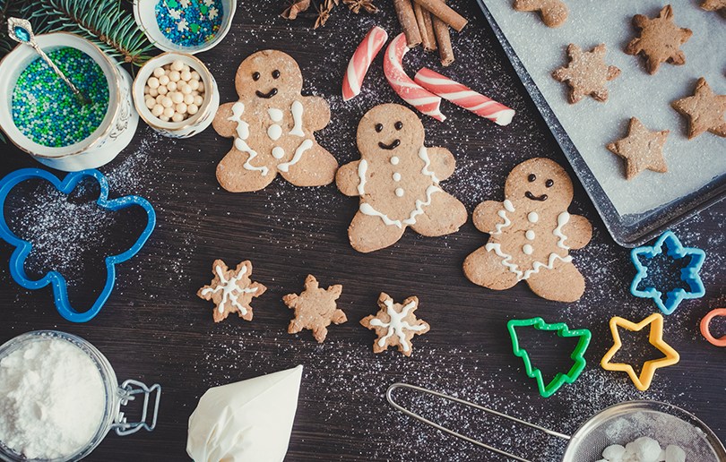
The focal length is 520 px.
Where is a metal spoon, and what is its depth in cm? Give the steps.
Position in the image: (29, 38)
Endpoints: (8, 18), (88, 104)
Span in pixels = sqrt((88 - 8)**2 + (104 - 18)**2) = 117 px
Real span ~ 6.6 cm
Distance from the camera = focal length * real span / span in pixels = 520 * 6.6 / 117 = 29.3 cm
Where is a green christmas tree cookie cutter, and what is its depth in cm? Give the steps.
Position in the image: (560, 333)
Endpoints: (510, 320), (579, 375)
Span in pixels = sqrt((579 - 510)**2 + (375 - 320)**2) = 88 px
Real span ~ 6.0 cm
Distance from the camera = focal length * real span / span in pixels = 520 * 6.0 / 88 = 35.5 cm
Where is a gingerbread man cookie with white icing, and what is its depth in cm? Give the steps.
Position in the image: (397, 181)
Endpoints: (384, 104), (399, 238)
Span in pixels = sqrt((399 - 384)**2 + (238 - 104)**2) = 135 px
Real span ~ 9.4 cm
Distance from the camera = focal length * real span / span in pixels = 520 * 9.4 / 135 = 36.2 cm
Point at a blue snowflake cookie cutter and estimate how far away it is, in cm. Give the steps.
Position in the image: (685, 272)
Endpoints: (652, 245), (686, 298)
Span in pixels = sqrt((686 - 652)**2 + (298 - 245)**2) = 63 px
Real span ~ 4.2 cm
Distance from the camera = focal length * real span / span in pixels = 520 * 4.2 / 63 = 34.7 cm
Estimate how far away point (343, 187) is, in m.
0.36
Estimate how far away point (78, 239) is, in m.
0.36
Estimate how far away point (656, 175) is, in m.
0.36
